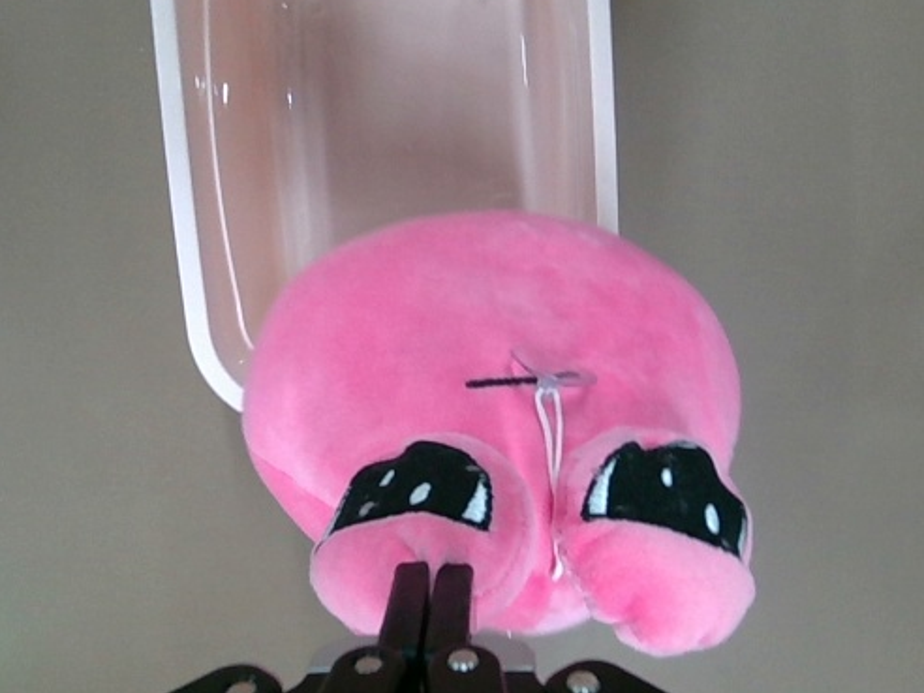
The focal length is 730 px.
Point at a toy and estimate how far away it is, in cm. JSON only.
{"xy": [491, 391], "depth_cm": 20.7}
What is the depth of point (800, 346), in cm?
54.5
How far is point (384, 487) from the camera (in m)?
0.17
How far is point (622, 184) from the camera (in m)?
0.53
